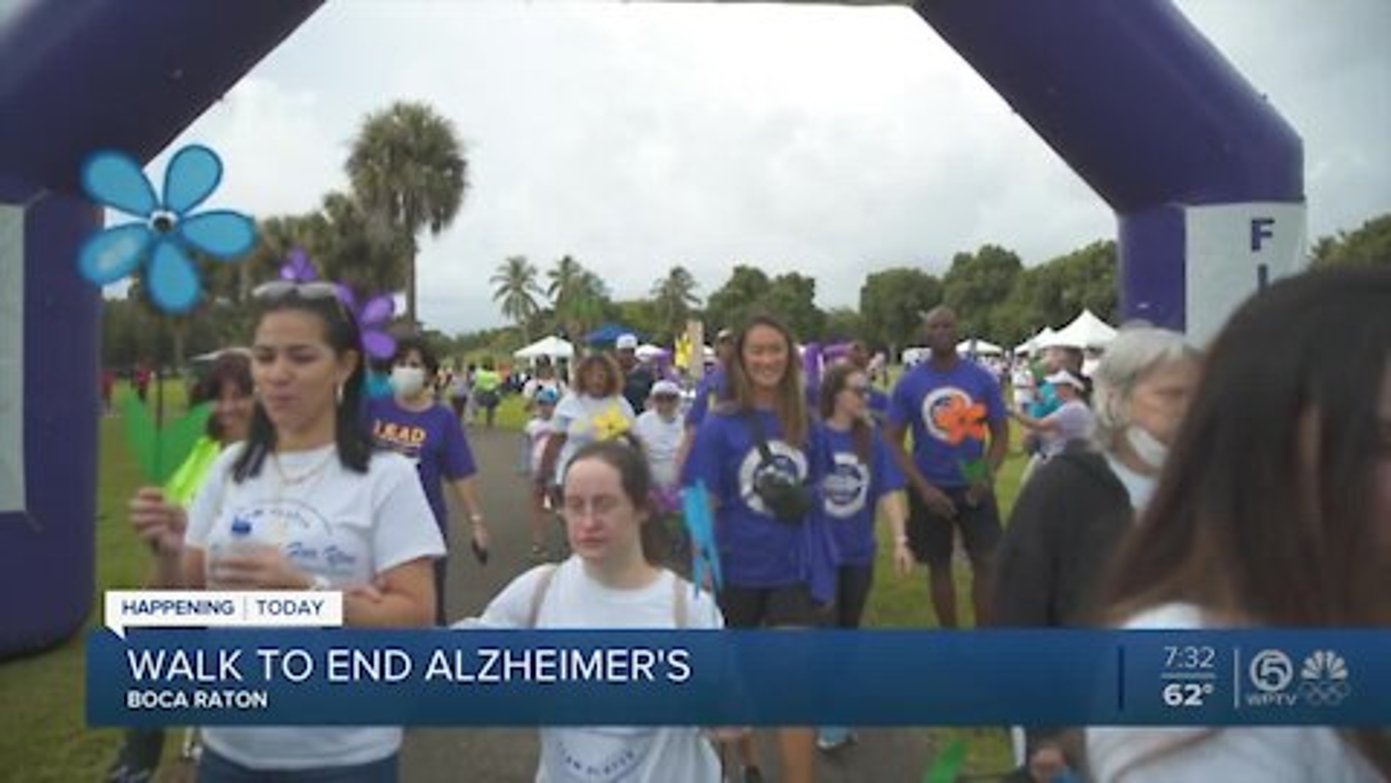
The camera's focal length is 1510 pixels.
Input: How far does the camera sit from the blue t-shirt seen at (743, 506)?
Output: Estimated at 4.9 m.
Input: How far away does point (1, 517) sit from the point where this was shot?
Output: It's 4.7 m away.
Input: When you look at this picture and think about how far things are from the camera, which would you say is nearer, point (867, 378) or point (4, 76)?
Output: It's point (4, 76).
